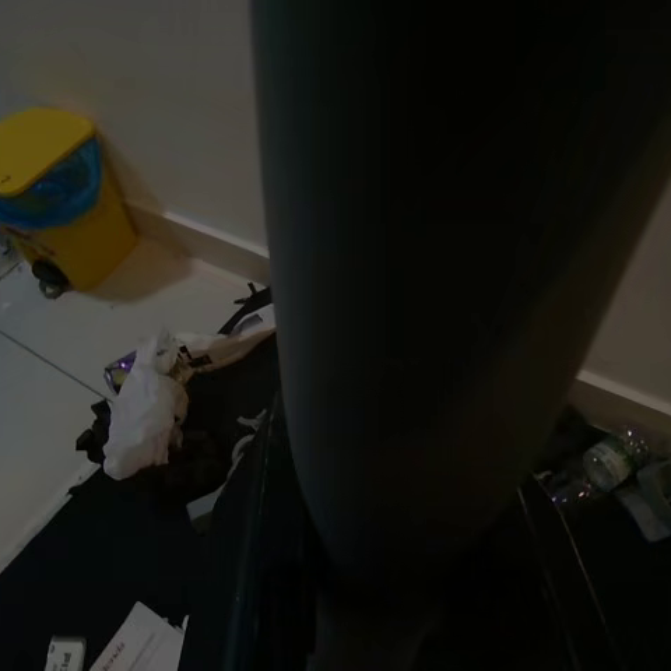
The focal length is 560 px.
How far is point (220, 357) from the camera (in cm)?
72.1
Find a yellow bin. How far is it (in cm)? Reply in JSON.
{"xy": [34, 174], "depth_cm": 74.2}
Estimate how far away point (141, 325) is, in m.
0.810
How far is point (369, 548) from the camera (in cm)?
6.3
